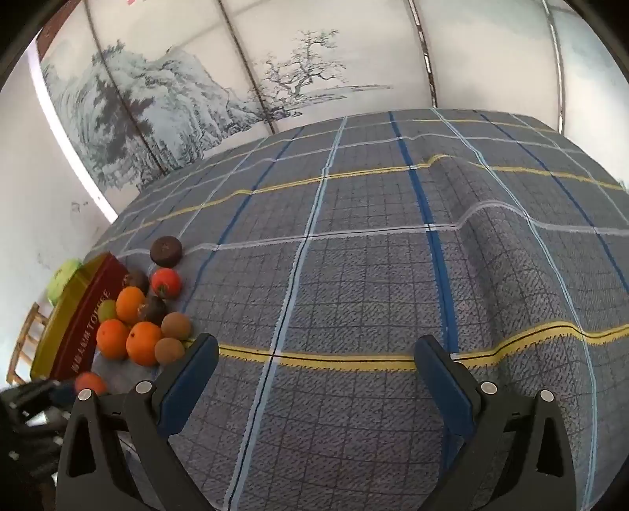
Does the surface at (197, 143) appear deeper in the image than the surface at (450, 424)? True or false?
Answer:
True
Nearer to camera: the surface at (270, 183), or the surface at (409, 188)?
Answer:
Looks like the surface at (409, 188).
I need the depth offset of the surface at (210, 92) relative to the surface at (383, 309), please. Use millimetres.
Answer:
Close to 424 millimetres.
